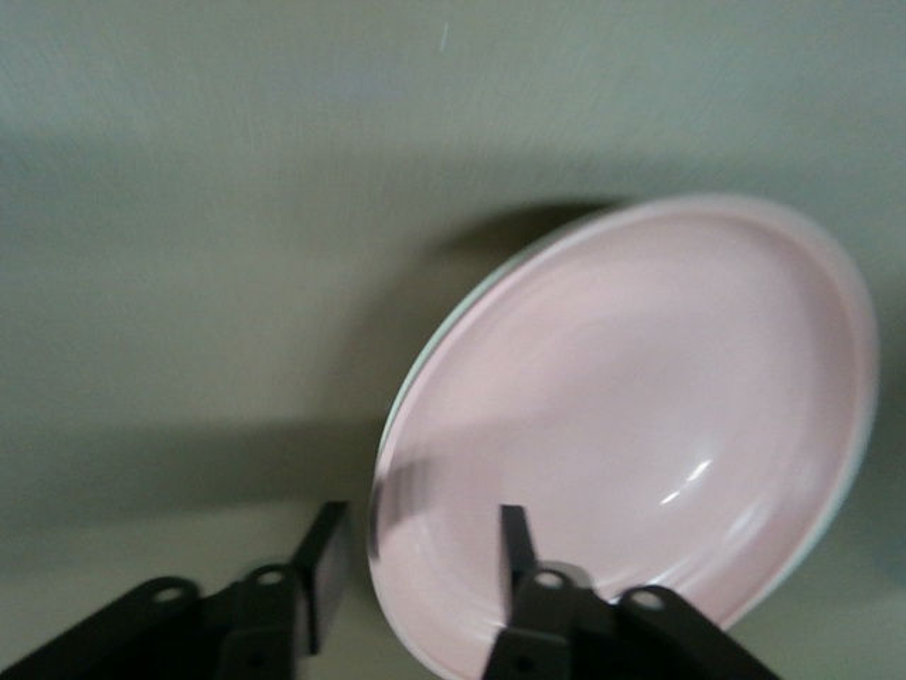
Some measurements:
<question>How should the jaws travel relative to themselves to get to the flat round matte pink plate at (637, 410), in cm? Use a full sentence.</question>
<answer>Relative to the jaws and in their own frame, the flat round matte pink plate is 7.5 cm right, 3.6 cm up and 3.5 cm forward.</answer>
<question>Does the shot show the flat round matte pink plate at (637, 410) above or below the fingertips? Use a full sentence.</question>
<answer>The flat round matte pink plate at (637, 410) appears above the fingertips in the shot.</answer>
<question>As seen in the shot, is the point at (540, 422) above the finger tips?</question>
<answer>Yes.</answer>
